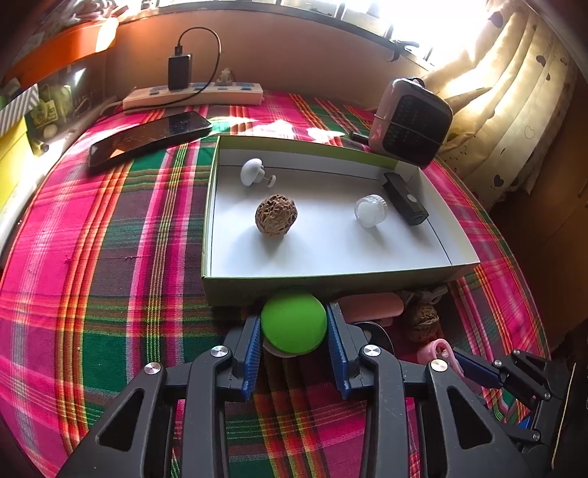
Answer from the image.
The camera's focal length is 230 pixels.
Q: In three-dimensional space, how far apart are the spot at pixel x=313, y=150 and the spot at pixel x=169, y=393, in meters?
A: About 0.223 m, straight-line.
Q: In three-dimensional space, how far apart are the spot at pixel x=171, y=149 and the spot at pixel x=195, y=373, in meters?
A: About 0.239 m, straight-line.
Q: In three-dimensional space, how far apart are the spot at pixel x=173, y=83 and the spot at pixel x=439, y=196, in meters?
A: About 0.439 m, straight-line.
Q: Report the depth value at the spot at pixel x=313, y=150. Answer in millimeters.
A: Looks like 211 mm.
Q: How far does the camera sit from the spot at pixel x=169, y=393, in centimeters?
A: The spot at pixel x=169, y=393 sits about 6.2 cm away.
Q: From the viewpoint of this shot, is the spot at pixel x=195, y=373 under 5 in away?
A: yes
